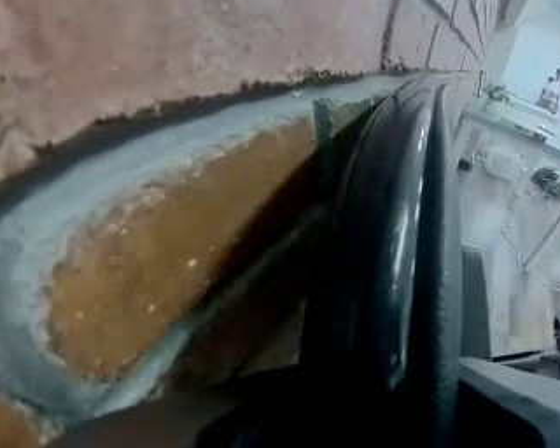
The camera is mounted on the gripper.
the surface at (466, 217) depth (from camera) = 153 cm.
the surface at (559, 28) range from camera = 206 cm.
depth at the surface at (373, 72) = 13 cm.
the surface at (478, 177) depth = 204 cm.
